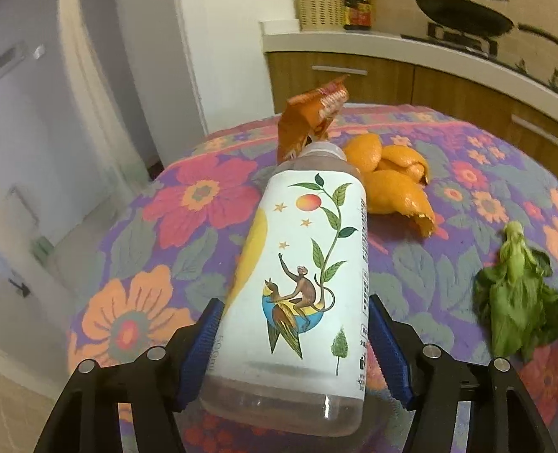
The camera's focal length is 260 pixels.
The estimated depth of pixel (244, 430) from the camera is 4.1 inches.
The estimated depth of pixel (342, 406) from the camera is 2.7 inches.
The estimated depth of pixel (503, 294) from the camera is 4.3 inches.
The estimated depth of pixel (239, 185) from the camera is 9.8 inches.
The estimated depth of pixel (511, 245) from the camera is 5.2 inches.
The estimated depth of pixel (309, 339) from the camera is 3.2 inches.
The estimated depth of pixel (462, 283) from the camera is 5.5 inches.
The segment joining pixel (244, 430) and pixel (342, 406) has a length of 2.9 inches.
